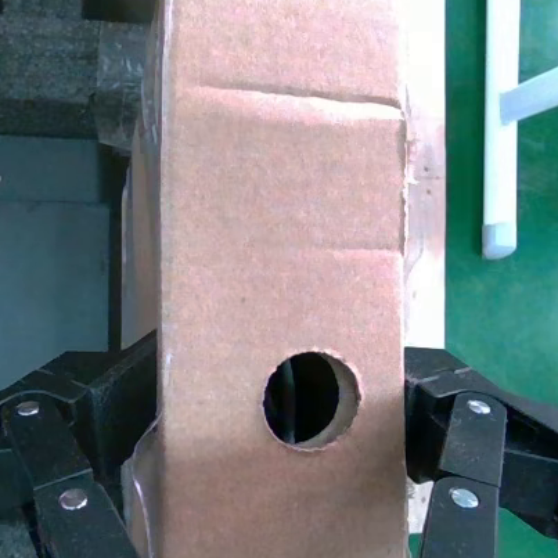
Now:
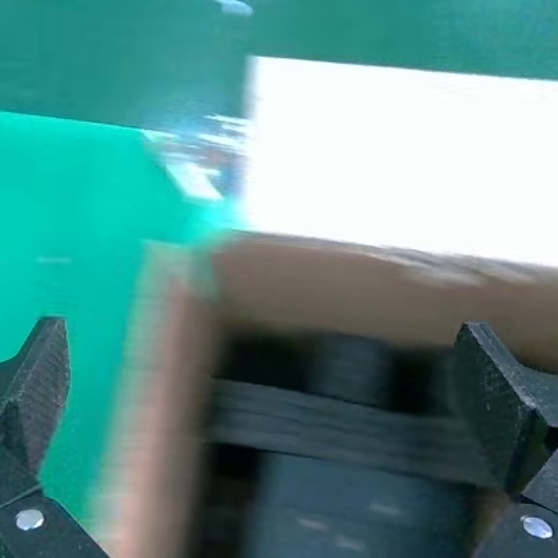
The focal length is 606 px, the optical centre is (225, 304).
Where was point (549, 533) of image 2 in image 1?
on the gripper
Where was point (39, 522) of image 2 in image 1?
on the gripper
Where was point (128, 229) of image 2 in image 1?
out of view
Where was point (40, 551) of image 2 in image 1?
on the gripper
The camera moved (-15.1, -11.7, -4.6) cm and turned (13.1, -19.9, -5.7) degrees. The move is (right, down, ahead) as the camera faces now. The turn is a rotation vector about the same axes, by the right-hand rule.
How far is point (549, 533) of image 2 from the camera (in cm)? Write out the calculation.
In image 1: it moves with the camera, so can't triangulate
Estimated depth ~ 8.1 cm
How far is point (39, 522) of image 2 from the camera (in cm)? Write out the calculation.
In image 1: it moves with the camera, so can't triangulate
Estimated depth ~ 8.2 cm
